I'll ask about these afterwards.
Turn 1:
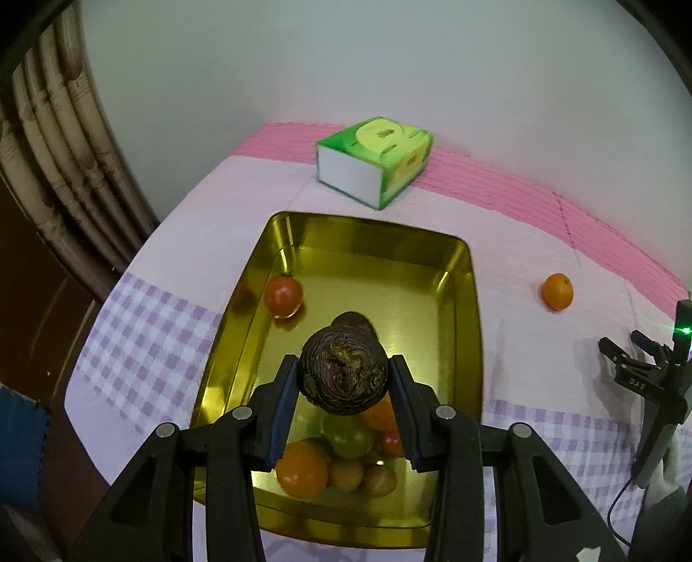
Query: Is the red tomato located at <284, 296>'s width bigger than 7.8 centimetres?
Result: No.
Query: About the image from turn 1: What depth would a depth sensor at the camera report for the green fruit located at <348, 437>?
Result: 14.6 centimetres.
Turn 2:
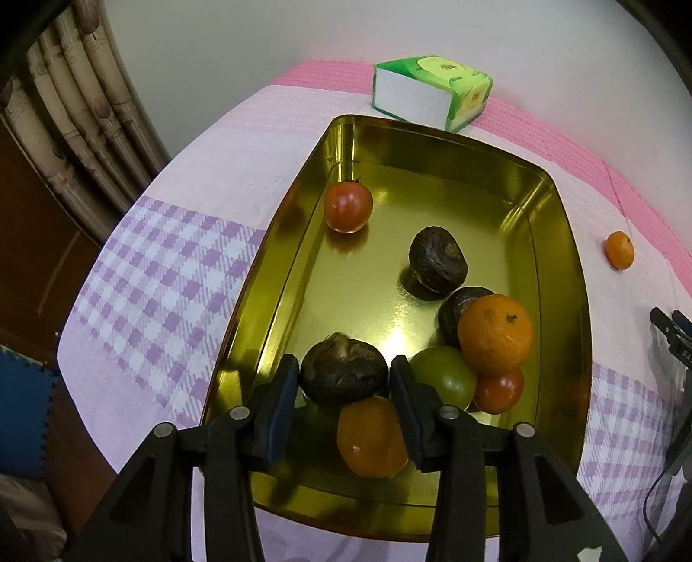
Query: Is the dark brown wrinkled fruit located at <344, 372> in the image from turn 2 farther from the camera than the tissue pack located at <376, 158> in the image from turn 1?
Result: No.
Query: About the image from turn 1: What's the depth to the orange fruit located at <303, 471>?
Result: 13.3 centimetres.
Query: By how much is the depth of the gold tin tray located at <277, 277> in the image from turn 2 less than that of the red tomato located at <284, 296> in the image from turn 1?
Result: 6.0 centimetres.
